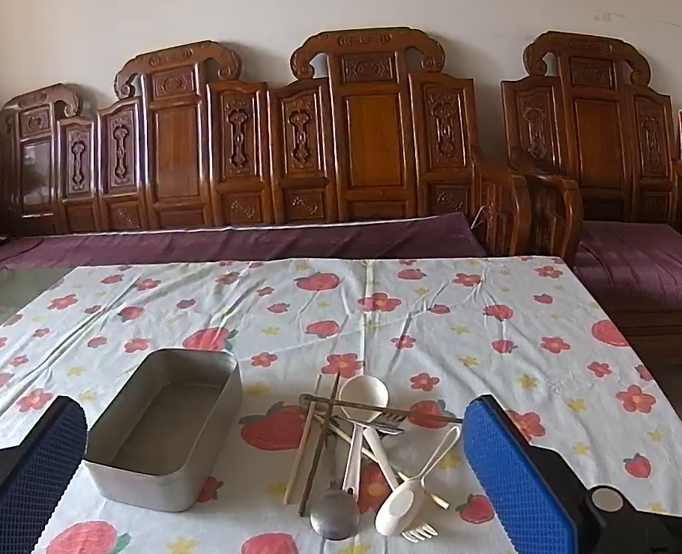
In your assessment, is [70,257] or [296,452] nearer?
[296,452]

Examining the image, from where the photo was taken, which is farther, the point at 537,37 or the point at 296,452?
the point at 537,37

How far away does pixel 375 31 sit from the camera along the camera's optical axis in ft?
4.564

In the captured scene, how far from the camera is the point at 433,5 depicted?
1368 millimetres

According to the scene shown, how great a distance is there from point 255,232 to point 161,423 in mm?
1033

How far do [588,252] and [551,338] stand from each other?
60.9 cm

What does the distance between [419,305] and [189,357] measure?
372 mm

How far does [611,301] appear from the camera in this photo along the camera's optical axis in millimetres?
938

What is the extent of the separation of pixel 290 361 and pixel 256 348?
60mm

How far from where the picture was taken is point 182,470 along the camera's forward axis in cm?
36.3

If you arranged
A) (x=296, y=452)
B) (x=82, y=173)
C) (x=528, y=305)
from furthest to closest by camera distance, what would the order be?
(x=82, y=173), (x=528, y=305), (x=296, y=452)

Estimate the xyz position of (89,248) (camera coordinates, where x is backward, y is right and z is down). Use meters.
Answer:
(-1.443, -0.873, -0.099)

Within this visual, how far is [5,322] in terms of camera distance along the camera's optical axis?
72.7 centimetres

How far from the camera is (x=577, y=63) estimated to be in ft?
4.369

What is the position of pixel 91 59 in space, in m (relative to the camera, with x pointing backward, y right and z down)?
(-1.521, -0.980, -0.894)

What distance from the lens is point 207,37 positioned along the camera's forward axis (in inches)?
58.07

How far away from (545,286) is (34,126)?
198.1cm

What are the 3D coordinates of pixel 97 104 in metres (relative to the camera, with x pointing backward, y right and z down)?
(-1.592, -0.970, -0.711)

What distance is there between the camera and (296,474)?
0.426m

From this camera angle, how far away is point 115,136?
157.7 centimetres

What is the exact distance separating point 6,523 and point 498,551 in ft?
1.252

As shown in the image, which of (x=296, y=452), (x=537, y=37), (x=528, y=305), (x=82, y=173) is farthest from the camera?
(x=82, y=173)
